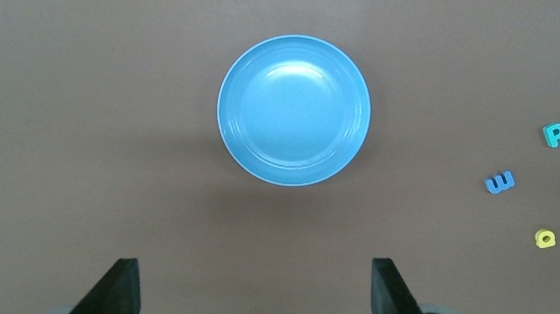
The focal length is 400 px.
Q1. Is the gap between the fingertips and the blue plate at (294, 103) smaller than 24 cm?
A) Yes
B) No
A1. B

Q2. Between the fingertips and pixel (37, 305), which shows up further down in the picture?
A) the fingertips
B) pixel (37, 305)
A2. B

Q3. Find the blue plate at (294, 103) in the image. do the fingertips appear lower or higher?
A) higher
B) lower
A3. B

